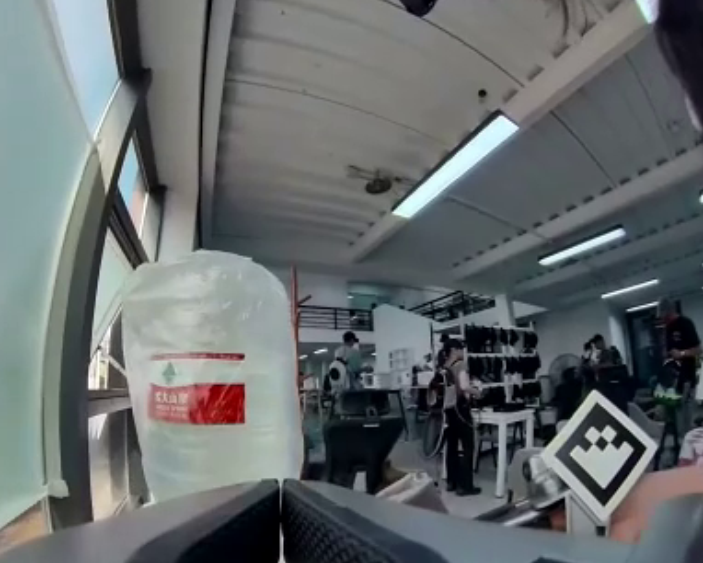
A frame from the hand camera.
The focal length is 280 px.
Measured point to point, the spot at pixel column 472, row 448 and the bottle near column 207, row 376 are 2839 mm apart.
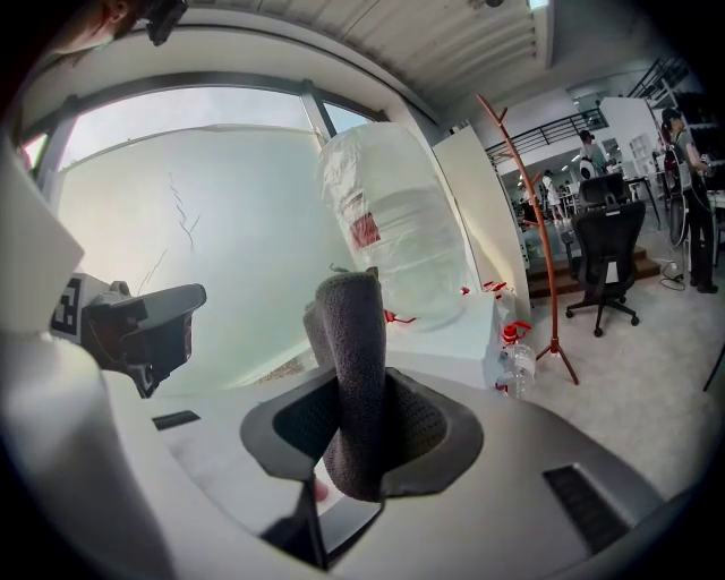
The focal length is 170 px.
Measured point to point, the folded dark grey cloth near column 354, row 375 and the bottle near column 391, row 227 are 272 mm apart.
